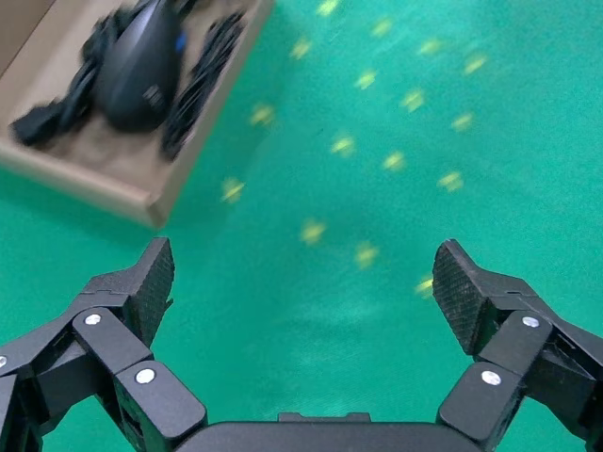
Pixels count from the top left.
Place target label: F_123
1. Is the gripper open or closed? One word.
Open
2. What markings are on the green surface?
It has scattered, blurry yellow marks on it.
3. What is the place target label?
The place target label is F_123.
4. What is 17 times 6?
It's 102.
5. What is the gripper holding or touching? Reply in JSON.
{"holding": null, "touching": null}
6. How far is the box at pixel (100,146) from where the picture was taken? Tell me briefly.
Roughly 30.4 cm from the viewpoint.
